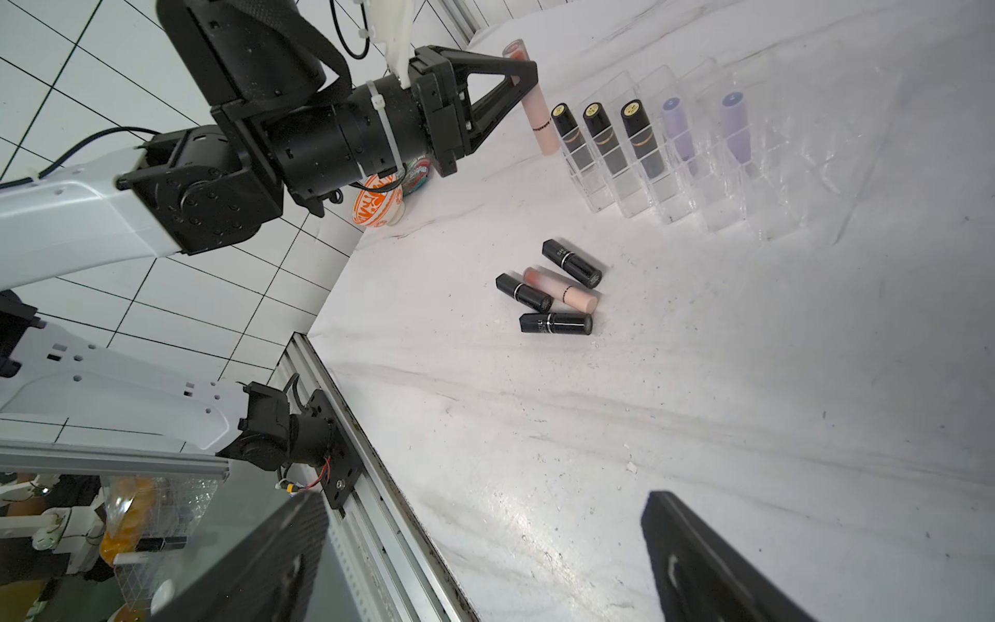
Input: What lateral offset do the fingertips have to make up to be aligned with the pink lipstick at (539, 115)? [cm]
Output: 4.4 to the right
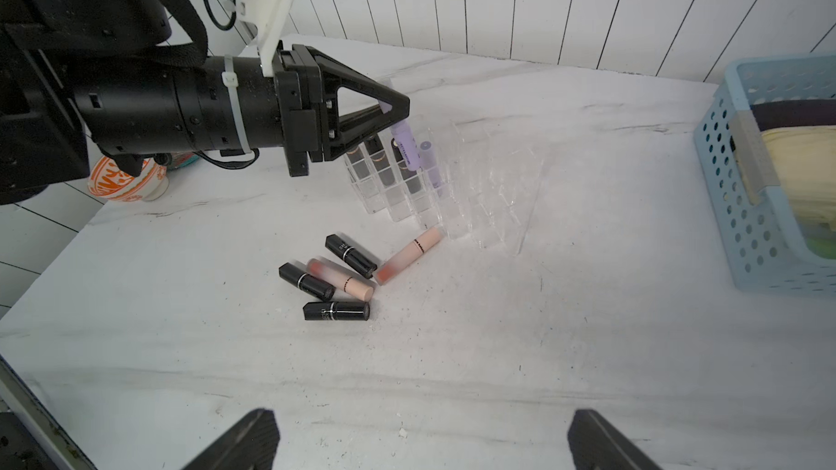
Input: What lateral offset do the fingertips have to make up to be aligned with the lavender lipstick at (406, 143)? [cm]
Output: 1.9 to the left
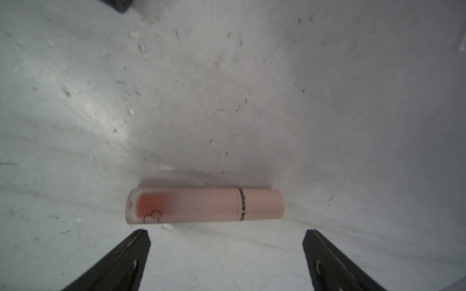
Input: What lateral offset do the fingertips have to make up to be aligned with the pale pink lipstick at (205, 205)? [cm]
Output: 1.2 to the left
